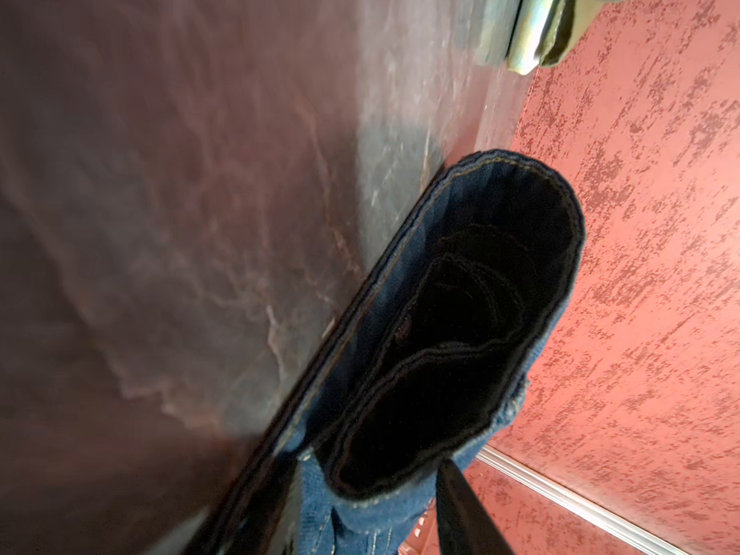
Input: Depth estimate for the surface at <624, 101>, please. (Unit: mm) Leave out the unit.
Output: 349
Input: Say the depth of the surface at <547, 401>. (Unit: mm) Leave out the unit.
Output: 690
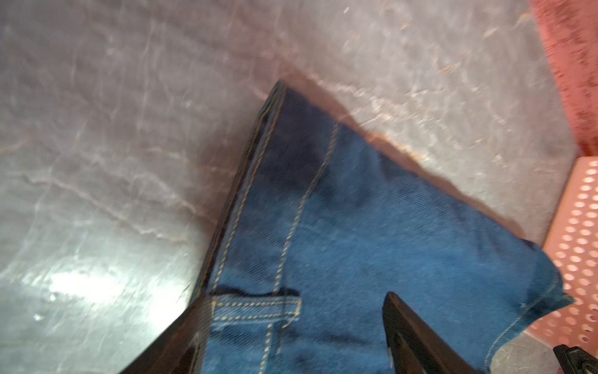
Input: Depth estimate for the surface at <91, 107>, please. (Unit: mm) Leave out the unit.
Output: 103
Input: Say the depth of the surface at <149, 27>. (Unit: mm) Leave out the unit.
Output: 109
